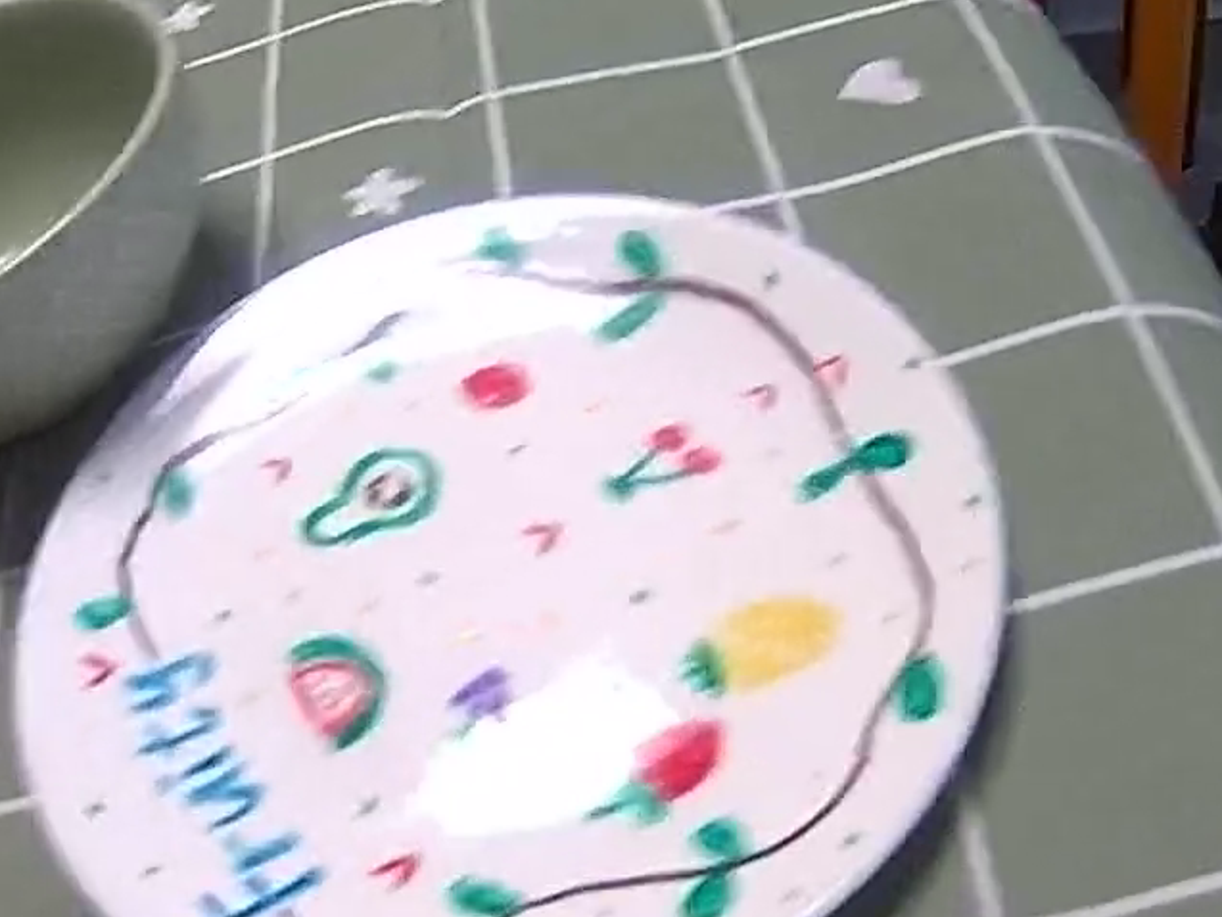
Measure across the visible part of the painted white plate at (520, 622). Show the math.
Physical span ≈ 14.5 cm
Edges: (56, 846), (961, 400)
Span in the image = √((961 − 56)² + (846 − 400)²) = 1009 px
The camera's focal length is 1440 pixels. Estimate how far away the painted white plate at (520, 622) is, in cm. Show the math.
Depth = focal length × physical span ÷ span in the image = 1440 × 14.5 ÷ 1009 = 20.7 cm
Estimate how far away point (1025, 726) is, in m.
0.187
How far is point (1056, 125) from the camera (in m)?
0.241
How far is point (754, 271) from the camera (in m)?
0.225
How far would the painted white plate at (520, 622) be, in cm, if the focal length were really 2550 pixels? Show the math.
Depth = focal length × physical span ÷ span in the image = 2550 × 14.5 ÷ 1009 = 36.6 cm
